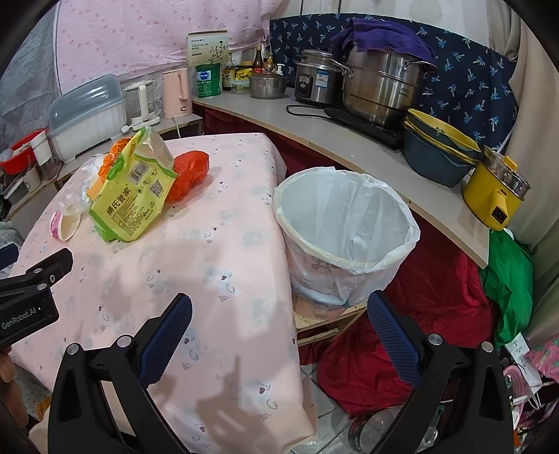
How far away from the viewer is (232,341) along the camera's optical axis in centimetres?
20.6

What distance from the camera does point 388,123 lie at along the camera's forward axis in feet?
1.827

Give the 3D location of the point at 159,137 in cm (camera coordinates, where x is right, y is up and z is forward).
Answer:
(-18.9, 15.2, 27.3)

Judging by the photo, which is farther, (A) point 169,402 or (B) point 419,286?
(B) point 419,286

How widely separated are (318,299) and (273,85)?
90.0cm

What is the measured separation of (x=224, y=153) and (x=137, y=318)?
41.3 centimetres

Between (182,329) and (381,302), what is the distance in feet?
0.325

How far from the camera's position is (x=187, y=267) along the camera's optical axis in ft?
0.874

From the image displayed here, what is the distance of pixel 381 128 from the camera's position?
552mm

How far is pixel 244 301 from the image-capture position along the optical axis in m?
0.241

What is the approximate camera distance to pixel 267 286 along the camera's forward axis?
0.257m

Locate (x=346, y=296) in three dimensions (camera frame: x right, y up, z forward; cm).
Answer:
(11.1, -10.5, 34.8)

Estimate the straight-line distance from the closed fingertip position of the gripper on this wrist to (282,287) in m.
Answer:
0.134

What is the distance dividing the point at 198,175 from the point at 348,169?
0.325 m

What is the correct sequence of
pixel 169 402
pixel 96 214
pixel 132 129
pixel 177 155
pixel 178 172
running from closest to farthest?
pixel 169 402 → pixel 96 214 → pixel 178 172 → pixel 177 155 → pixel 132 129

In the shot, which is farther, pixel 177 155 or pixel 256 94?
pixel 256 94

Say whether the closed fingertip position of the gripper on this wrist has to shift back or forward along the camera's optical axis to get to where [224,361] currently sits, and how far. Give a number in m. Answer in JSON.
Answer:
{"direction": "forward", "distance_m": 0.060}

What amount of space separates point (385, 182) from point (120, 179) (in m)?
0.472

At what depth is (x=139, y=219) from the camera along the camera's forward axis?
0.281 m

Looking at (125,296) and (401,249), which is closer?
(125,296)

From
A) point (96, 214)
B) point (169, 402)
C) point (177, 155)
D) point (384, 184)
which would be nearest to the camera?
point (169, 402)

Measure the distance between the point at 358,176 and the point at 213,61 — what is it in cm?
95.7

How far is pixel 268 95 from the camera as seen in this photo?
0.835 m

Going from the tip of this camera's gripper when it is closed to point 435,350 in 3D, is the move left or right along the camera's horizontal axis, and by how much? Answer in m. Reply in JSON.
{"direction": "right", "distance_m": 0.055}

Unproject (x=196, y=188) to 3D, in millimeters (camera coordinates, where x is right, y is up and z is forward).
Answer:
(-163, 91, 391)

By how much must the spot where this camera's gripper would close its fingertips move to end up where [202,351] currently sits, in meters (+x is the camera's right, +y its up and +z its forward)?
(-0.084, -0.087, 0.064)

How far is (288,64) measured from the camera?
1062 mm
